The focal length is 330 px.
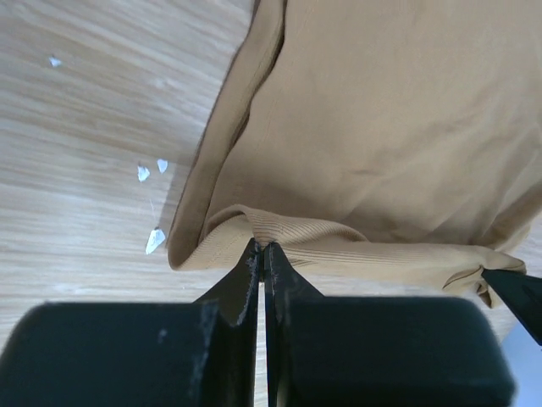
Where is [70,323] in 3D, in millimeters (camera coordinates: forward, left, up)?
(32, 20, -12)

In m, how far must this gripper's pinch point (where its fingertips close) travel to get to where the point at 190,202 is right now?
0.061

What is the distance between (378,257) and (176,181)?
0.169 m

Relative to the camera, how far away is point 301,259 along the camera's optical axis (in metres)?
0.214

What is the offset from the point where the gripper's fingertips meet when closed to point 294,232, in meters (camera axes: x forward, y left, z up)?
(0.037, -0.016, 0.003)

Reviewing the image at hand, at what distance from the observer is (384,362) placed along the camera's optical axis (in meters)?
0.030

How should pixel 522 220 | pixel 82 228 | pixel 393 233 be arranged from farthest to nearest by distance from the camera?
pixel 522 220
pixel 393 233
pixel 82 228

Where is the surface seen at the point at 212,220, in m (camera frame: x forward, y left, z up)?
(0.192, 0.034, -0.009)

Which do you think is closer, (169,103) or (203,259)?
(169,103)

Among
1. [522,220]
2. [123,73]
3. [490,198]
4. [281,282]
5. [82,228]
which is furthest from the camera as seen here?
[522,220]

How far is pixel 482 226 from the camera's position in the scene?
1.230 ft

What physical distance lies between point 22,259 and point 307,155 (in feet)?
0.540

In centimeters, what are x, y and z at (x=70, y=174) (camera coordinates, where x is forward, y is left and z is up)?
(15.3, 9.3, 1.4)

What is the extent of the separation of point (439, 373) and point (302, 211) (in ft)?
0.674

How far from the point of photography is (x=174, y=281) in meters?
0.208

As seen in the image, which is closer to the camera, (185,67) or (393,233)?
(185,67)

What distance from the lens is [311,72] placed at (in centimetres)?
19.1

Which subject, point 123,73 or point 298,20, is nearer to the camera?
point 123,73

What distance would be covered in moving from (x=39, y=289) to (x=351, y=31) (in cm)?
22.0

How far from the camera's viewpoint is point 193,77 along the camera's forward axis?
16.1cm

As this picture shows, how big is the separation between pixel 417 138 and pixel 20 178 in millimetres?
254

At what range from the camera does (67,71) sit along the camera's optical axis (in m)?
0.136

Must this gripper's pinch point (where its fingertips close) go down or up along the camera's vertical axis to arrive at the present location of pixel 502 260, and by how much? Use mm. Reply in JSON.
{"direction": "down", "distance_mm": 39}

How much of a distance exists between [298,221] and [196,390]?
0.524ft

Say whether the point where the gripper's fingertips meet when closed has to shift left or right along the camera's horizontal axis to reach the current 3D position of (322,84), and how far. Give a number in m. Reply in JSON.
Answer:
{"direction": "right", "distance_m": 0.033}

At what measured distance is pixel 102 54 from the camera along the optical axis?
0.139 metres

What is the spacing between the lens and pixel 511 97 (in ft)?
0.958
